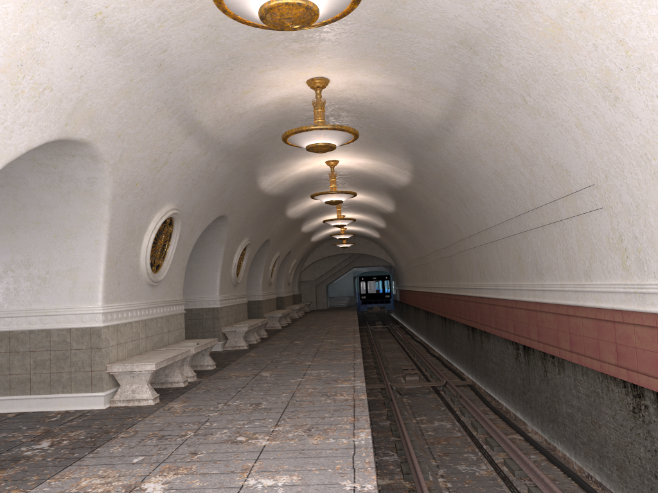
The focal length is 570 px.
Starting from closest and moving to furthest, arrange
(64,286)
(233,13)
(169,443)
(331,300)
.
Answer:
(233,13) → (169,443) → (64,286) → (331,300)

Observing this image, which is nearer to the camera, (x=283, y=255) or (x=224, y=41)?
(x=224, y=41)

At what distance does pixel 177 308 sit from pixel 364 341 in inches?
572

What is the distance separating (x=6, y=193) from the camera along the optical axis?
6481 mm

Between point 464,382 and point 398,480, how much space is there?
611cm

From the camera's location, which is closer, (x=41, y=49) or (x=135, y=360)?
(x=41, y=49)

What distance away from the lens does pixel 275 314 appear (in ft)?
61.9

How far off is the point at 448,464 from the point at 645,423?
3.02 m

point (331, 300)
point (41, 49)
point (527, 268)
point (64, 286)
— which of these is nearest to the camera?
point (41, 49)

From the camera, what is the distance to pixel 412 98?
756cm

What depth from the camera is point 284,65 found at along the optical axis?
6.78 meters

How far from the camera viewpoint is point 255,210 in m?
13.4

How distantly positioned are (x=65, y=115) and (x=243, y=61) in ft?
6.96

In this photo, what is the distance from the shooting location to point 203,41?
5599 mm

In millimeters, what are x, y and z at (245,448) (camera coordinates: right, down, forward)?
(-705, 1699, 4792)

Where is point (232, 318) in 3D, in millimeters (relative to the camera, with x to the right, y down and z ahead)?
(-2391, 1783, 14182)

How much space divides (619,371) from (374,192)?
1055 centimetres

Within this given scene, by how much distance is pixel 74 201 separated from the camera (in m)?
6.59

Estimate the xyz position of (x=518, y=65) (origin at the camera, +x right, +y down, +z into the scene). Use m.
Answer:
(1.75, -1.67, 5.26)

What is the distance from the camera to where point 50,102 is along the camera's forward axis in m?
4.74

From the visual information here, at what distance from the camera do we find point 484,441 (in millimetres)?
8260

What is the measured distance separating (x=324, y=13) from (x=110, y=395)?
17.6 ft

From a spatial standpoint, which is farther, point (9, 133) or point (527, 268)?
point (527, 268)
